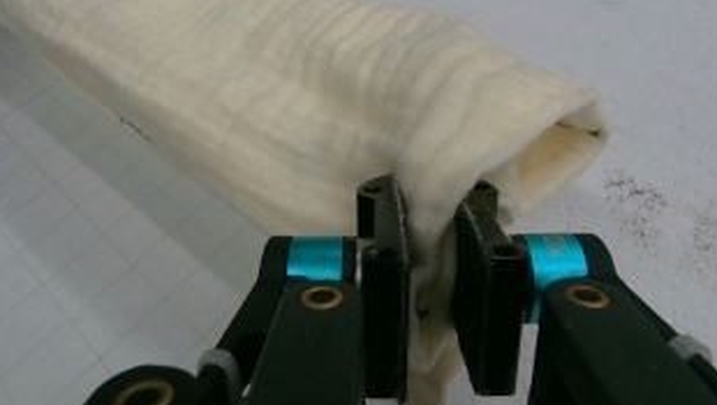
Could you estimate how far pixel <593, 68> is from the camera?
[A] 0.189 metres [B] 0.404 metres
A
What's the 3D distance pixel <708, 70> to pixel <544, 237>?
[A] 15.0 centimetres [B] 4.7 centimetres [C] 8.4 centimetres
A
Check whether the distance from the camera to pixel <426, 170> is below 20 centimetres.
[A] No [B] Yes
B
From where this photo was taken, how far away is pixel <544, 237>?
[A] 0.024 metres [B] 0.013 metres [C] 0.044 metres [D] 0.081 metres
D
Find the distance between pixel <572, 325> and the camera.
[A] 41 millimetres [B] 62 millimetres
B
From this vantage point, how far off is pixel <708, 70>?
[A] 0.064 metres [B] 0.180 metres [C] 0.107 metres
B
